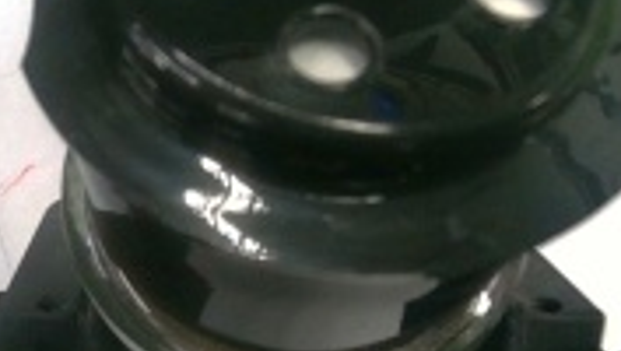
- Measure the straight-line distance from the point at column 8, row 114 to the point at column 142, row 1.
A. 11 centimeters
B. 21 centimeters
- B
- i need the depth for the point at column 47, row 156
A. 22 centimeters
B. 16 centimeters
- A
- The point at column 110, row 78 closer than 3 centimeters to the lens?
A. No
B. Yes
- A
- How far from the camera would you say the point at column 8, row 114 is?
A. 23 centimeters
B. 92 centimeters
C. 46 centimeters
- A
- How far is the point at column 19, row 47 away from the point at column 110, row 78?
A. 22 centimeters
B. 31 centimeters
- A
- quick q: the point at column 398, row 240 farther from cam than the point at column 19, row 47?
A. No
B. Yes
- A
